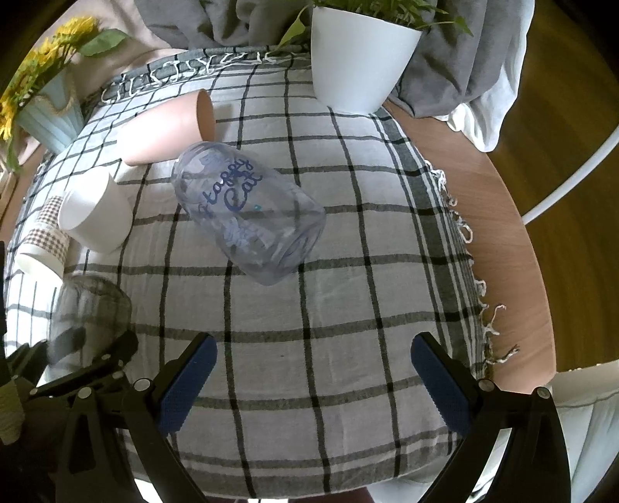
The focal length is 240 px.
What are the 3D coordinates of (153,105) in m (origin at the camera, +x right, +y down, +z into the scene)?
(-0.264, -0.266, 0.262)

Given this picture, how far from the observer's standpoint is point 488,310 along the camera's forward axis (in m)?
0.20

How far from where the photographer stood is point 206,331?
0.16 meters

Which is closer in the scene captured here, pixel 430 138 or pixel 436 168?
pixel 436 168

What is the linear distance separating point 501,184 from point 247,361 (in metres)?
0.45

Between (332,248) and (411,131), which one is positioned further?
(411,131)

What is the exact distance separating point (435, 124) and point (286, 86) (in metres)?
0.26

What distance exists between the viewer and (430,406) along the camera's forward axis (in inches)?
6.26

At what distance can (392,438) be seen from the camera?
0.15 meters

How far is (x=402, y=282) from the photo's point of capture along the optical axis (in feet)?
0.64

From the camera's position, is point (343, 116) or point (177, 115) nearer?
point (177, 115)

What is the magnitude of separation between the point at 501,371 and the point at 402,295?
160 millimetres

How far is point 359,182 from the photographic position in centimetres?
23.2

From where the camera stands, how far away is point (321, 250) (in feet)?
0.65

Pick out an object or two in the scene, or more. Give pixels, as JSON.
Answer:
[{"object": "white plant pot", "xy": [360, 54]}, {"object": "sunflower vase", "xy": [43, 105]}]

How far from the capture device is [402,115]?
0.31m

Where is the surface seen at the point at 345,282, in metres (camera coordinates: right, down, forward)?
(0.027, 0.013, 0.191)

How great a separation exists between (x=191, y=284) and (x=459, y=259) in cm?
25.2
